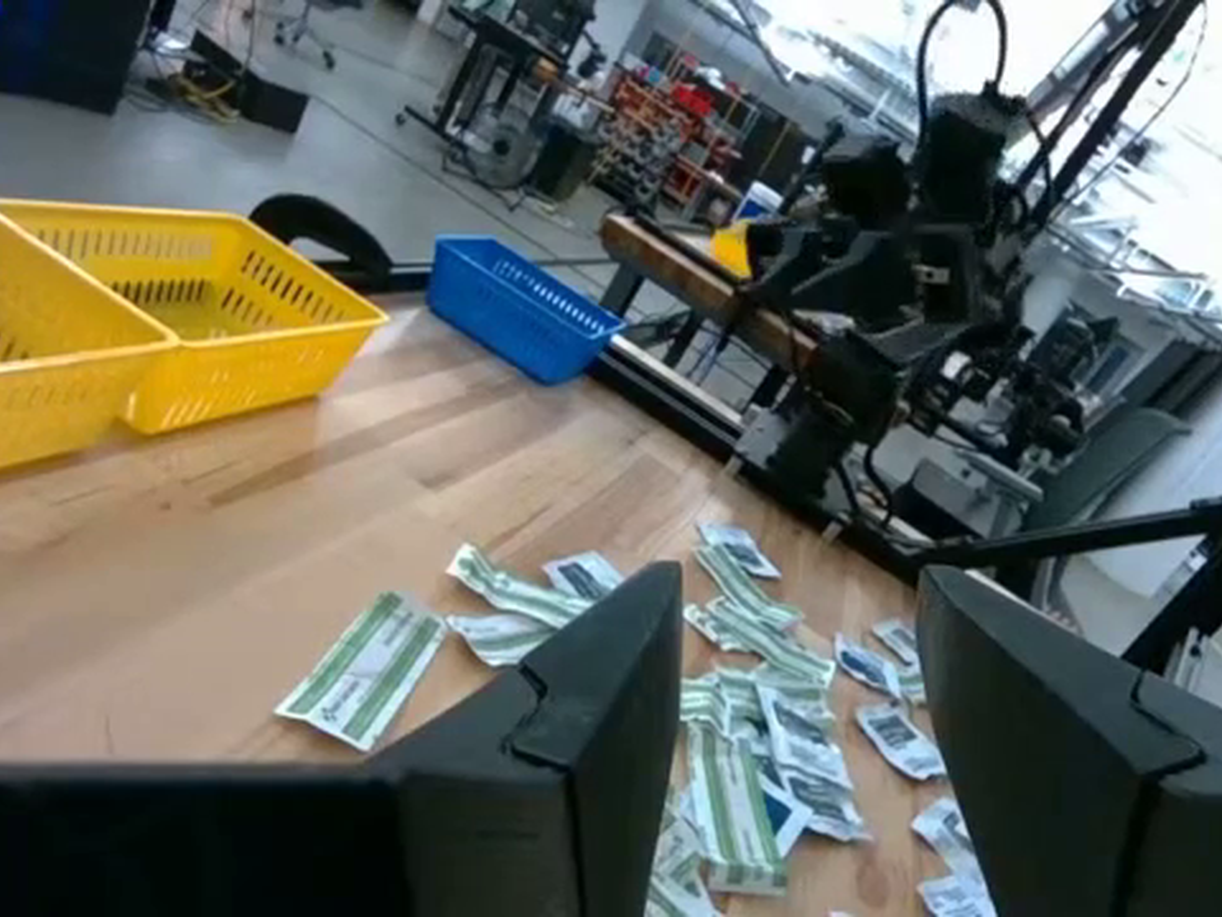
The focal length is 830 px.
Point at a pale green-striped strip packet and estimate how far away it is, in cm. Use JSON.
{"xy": [355, 689], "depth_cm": 30.7}
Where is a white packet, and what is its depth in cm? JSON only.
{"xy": [899, 739], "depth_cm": 49.6}
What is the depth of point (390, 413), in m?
0.50
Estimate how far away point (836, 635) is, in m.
0.58
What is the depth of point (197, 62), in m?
3.37
